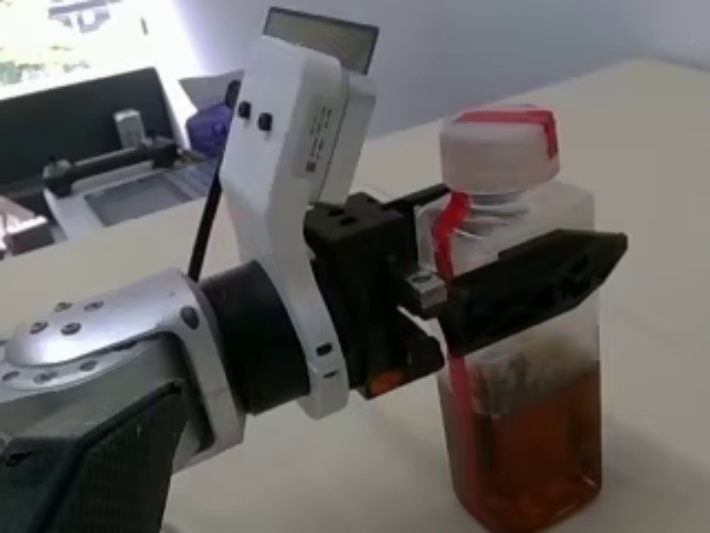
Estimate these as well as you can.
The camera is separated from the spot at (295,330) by 26 cm.
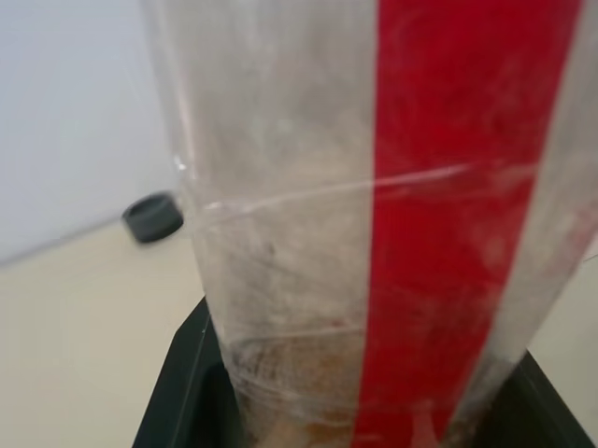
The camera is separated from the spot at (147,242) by 41 cm.
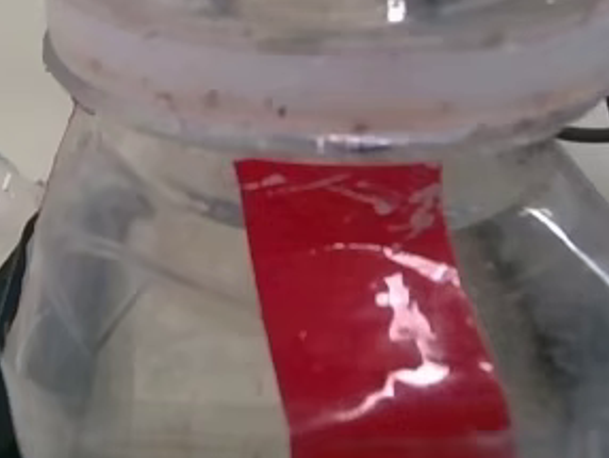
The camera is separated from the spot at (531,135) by 7 cm.
